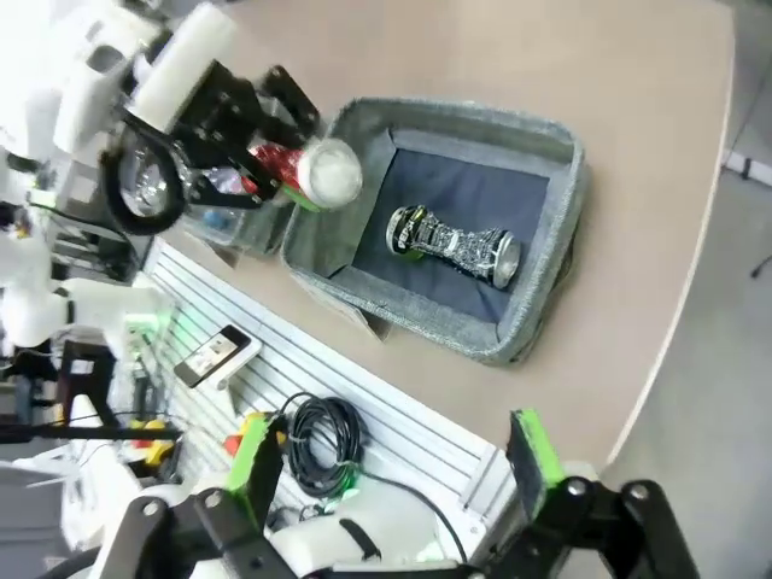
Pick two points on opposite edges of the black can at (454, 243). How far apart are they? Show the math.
Real size ~ 14.0 cm
Edges: (388, 221), (517, 265)
Size in the image = sqrt((517 - 388)**2 + (265 - 221)**2) = 136 px
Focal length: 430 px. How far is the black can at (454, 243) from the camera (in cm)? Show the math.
Distance = focal length * real size / size in the image = 430 * 14.0 / 136 = 44.3 cm
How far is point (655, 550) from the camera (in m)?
0.067
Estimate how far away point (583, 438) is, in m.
0.368
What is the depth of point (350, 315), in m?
0.490
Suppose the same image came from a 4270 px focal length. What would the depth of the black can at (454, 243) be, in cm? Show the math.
Distance = focal length * real size / size in the image = 4270 * 14.0 / 136 = 439.6 cm
